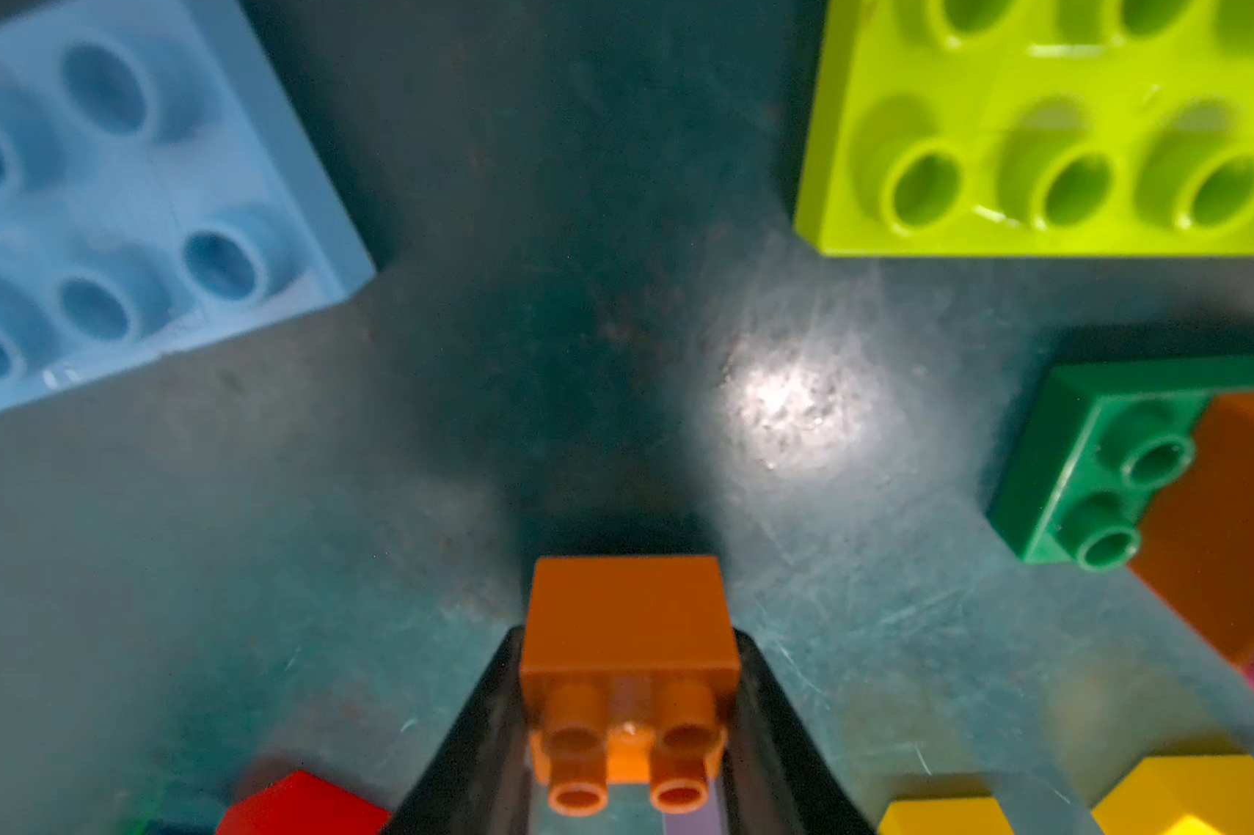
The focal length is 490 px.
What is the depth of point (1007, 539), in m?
0.085
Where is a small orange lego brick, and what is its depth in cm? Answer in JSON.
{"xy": [631, 665], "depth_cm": 7.5}
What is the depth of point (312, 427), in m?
0.073
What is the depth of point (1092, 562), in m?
0.080
